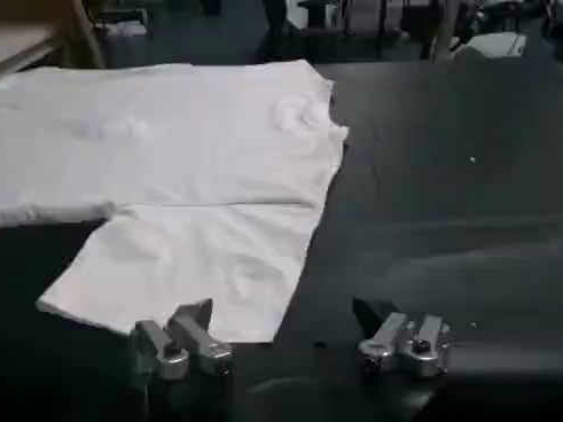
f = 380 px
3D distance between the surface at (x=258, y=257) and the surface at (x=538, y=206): 279 mm
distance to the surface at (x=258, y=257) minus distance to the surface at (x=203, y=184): -96 mm
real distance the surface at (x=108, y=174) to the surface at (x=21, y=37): 1056 mm
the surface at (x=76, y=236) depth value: 344 mm
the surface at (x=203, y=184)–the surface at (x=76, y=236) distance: 135 mm
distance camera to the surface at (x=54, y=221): 362 mm
